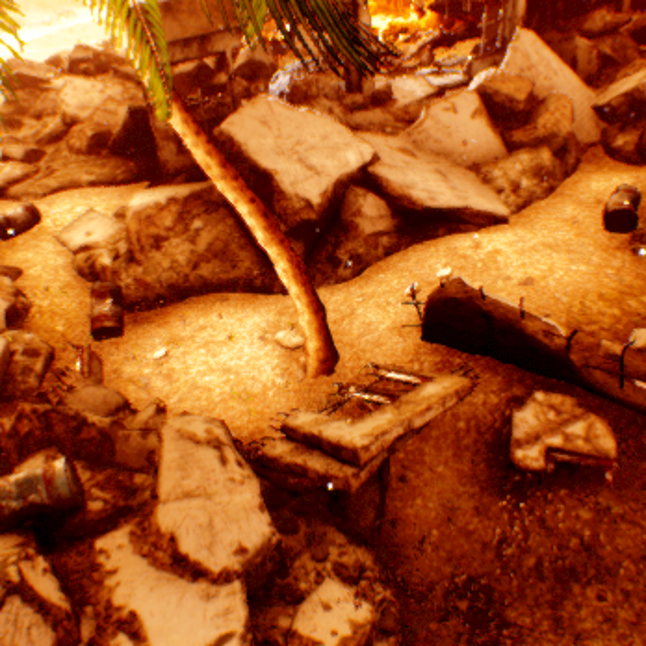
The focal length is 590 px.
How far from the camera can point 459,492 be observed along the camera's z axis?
688 cm

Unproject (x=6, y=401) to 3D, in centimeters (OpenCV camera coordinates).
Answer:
(-462, 114, 867)

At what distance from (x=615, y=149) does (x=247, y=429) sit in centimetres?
1003

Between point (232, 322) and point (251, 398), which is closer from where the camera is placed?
point (251, 398)

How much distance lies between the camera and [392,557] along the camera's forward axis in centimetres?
646

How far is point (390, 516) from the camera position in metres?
6.81

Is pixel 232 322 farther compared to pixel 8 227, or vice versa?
pixel 8 227

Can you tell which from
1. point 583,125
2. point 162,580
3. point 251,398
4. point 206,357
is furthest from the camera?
point 583,125

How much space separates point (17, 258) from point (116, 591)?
26.3 feet

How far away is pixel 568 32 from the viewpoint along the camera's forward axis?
1564 centimetres

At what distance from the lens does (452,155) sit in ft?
40.1

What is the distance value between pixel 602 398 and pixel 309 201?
5209 millimetres

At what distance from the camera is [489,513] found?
6551 mm

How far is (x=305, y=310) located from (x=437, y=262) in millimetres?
3132

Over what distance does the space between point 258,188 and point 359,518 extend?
6329 millimetres

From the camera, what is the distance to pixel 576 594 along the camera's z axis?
5.90 metres

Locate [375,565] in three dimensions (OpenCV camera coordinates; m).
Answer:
(0.55, 2.51, 6.30)

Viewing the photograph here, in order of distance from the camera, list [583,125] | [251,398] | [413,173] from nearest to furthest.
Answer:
[251,398], [413,173], [583,125]

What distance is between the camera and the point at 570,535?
6213 millimetres

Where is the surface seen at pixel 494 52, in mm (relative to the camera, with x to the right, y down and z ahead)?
(4480, -7082, 15307)

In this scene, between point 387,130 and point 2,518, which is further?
point 387,130

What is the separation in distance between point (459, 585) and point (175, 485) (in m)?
3.08

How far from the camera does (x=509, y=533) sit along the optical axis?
20.9 ft
